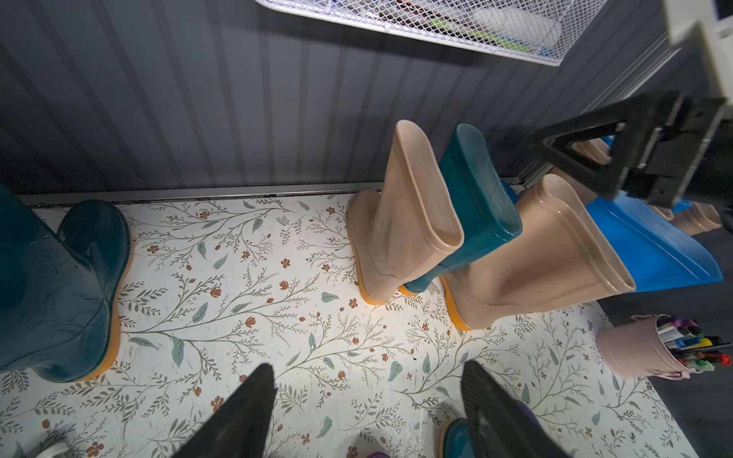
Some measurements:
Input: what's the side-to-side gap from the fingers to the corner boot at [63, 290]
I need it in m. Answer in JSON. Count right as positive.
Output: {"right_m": -0.305}
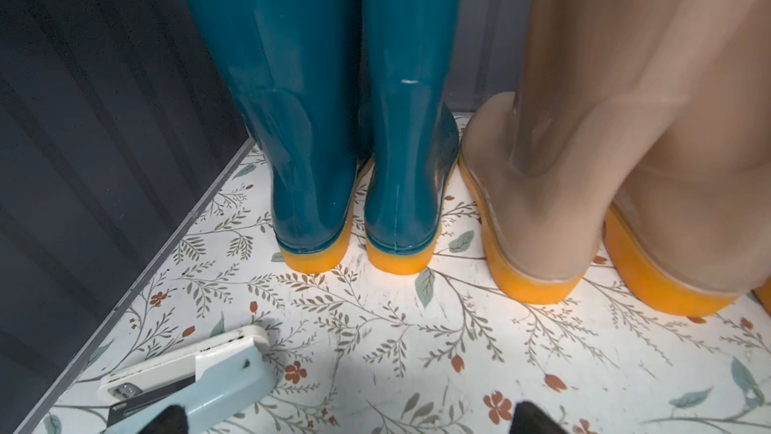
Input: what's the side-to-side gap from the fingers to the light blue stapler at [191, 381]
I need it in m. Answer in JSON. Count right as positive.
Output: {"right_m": -0.093}
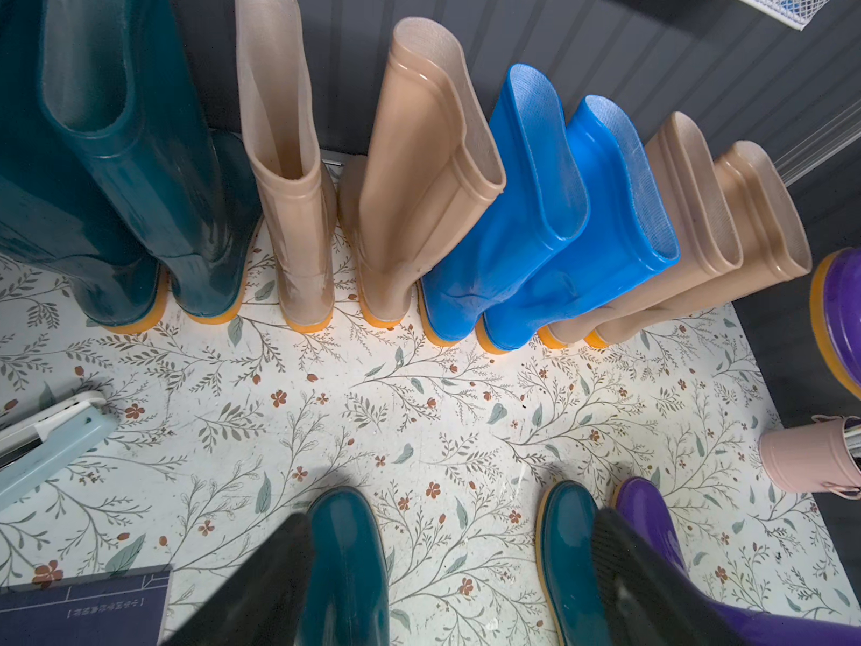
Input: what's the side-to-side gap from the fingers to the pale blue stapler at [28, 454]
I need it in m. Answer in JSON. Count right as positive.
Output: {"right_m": -0.341}
